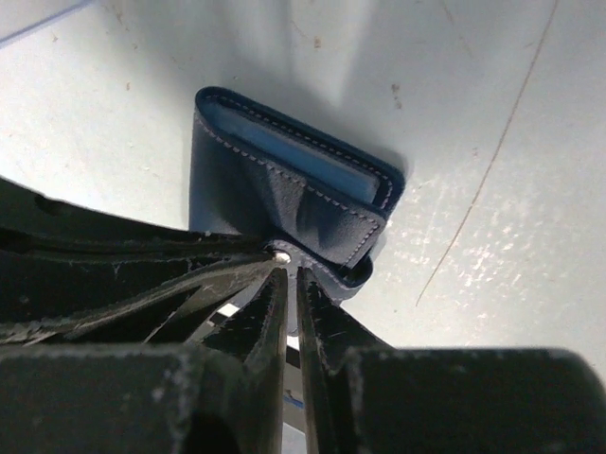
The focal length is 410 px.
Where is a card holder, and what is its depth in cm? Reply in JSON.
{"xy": [288, 188], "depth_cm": 14.0}
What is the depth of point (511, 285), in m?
0.141
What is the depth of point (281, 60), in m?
0.122
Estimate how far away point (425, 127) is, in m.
0.115
